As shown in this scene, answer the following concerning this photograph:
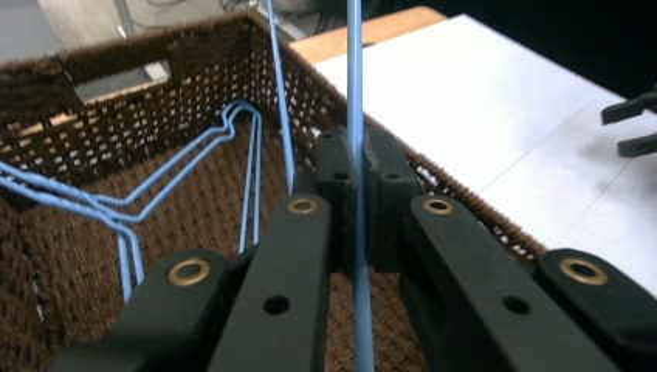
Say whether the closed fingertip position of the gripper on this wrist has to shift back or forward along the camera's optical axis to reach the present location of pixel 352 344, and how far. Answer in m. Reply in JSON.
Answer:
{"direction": "forward", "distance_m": 0.149}

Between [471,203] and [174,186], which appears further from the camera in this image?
[174,186]

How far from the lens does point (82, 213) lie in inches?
11.67

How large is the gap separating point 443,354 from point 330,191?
4.4cm

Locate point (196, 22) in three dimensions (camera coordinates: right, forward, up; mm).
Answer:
(-122, 306, 150)

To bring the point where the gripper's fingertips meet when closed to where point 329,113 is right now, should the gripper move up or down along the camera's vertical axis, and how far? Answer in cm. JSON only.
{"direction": "up", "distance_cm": 5.9}

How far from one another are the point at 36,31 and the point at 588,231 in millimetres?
1719

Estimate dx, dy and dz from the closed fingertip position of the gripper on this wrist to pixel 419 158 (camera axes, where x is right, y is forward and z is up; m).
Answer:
(0.061, 0.135, 0.015)

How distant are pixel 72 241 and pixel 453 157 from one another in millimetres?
401

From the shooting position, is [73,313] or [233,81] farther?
[233,81]

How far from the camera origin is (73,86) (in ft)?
0.885

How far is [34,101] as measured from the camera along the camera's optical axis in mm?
260

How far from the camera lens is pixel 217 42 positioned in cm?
33.0

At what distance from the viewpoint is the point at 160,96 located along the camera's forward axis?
32.9 centimetres

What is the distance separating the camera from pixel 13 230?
0.861 ft

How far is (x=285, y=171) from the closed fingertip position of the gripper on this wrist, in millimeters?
254

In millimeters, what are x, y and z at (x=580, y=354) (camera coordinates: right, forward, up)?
(34, 45, -23)

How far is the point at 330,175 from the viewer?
88mm

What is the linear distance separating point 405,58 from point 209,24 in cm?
34.3

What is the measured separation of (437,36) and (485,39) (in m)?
0.101

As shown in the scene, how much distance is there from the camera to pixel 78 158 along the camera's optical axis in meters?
0.310

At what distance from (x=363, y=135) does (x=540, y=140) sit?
1.466 ft

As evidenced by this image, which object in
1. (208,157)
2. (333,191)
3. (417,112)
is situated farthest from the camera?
(417,112)

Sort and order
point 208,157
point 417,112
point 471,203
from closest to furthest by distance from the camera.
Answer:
point 471,203 → point 208,157 → point 417,112

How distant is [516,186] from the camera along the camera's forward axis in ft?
1.299

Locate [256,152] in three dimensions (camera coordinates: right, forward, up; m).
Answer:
(-0.079, 0.371, 0.037)

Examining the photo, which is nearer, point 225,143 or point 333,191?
point 333,191
